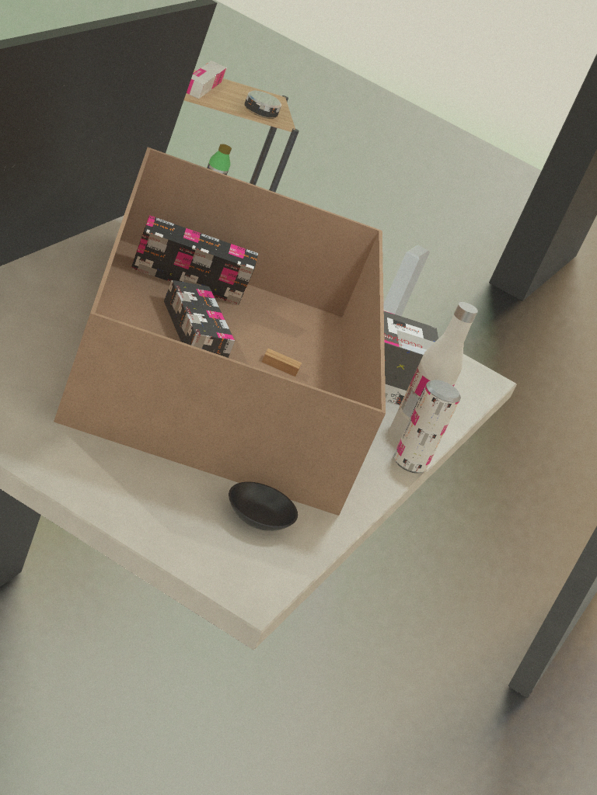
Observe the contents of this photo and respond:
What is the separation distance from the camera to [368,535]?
218.0cm

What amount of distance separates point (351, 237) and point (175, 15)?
464mm

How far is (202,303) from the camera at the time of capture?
2.44 metres

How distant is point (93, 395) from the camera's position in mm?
2075

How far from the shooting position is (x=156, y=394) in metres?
2.07

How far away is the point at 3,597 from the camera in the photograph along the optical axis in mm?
3237

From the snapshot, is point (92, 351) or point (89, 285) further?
point (89, 285)

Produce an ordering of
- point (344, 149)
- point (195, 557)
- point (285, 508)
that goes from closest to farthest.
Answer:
1. point (195, 557)
2. point (285, 508)
3. point (344, 149)

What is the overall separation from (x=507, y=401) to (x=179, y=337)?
2546 millimetres

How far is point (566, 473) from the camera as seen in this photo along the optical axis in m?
4.56

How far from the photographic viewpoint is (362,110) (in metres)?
6.64

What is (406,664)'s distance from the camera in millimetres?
3529

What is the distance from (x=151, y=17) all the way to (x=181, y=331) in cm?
52.8

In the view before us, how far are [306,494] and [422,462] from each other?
242 mm

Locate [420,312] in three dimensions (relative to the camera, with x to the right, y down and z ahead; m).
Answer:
(0.393, -0.273, 5.140)

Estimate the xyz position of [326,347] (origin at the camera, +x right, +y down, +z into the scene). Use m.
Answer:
(0.045, -0.080, 2.553)

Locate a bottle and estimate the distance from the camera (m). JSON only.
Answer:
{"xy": [436, 365], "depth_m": 2.316}

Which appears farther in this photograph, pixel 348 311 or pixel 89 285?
pixel 348 311

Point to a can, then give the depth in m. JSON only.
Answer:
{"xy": [427, 426], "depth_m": 2.276}
